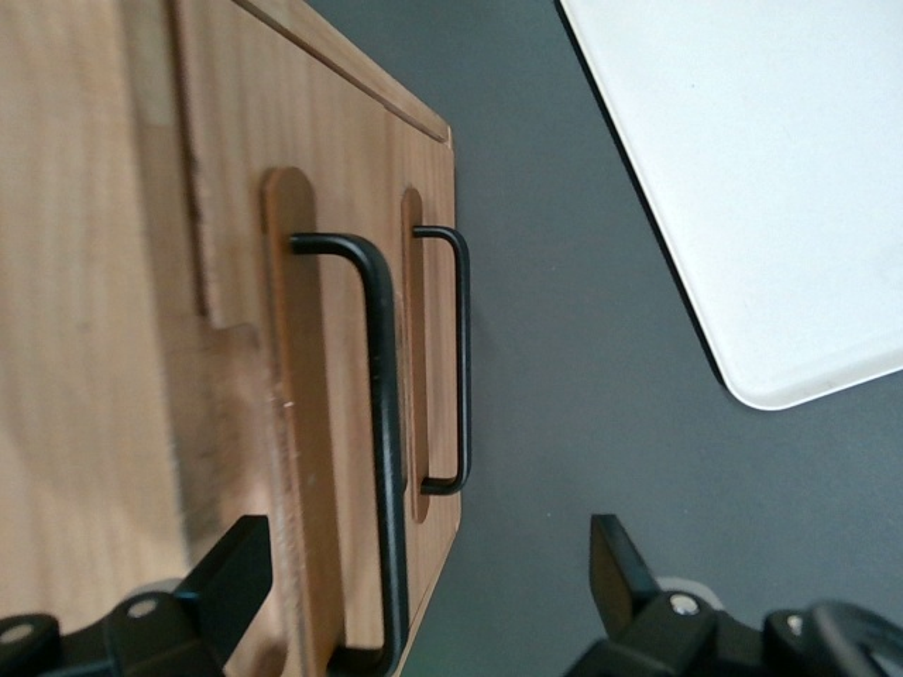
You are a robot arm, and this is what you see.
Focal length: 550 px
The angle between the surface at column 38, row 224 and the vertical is 89°.
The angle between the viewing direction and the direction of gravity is 18°.
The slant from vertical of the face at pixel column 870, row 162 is 89°.
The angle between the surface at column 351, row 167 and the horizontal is 88°.
